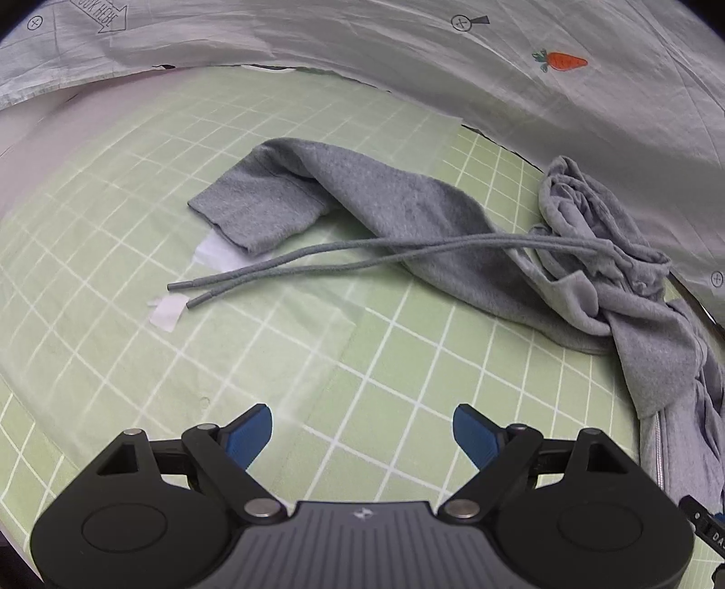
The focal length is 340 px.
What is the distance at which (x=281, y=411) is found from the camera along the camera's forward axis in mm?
199

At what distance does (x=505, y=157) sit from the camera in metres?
0.42

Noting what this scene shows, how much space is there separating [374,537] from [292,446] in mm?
150

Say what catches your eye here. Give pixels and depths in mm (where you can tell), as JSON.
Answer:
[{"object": "bunched hood", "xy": [584, 218]}, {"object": "pale printed sheet", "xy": [407, 54], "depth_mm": 376}]

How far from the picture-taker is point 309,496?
0.18 m

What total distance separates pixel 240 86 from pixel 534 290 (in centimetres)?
46.0

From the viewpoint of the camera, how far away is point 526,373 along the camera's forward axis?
0.828 ft

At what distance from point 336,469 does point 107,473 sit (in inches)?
5.69

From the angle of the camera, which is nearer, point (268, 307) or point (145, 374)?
point (145, 374)

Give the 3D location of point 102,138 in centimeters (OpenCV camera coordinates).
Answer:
(-32.9, -23.4, 27.6)

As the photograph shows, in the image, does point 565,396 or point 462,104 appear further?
point 462,104

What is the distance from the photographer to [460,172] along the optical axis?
1.186 ft

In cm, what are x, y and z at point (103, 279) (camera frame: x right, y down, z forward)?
(-20.4, -3.6, 20.5)

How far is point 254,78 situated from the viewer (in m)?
0.39

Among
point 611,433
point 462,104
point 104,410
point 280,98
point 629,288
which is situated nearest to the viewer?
point 104,410

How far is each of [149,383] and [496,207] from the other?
37.0cm

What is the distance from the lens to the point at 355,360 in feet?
0.74

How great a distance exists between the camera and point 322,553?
4.7 centimetres
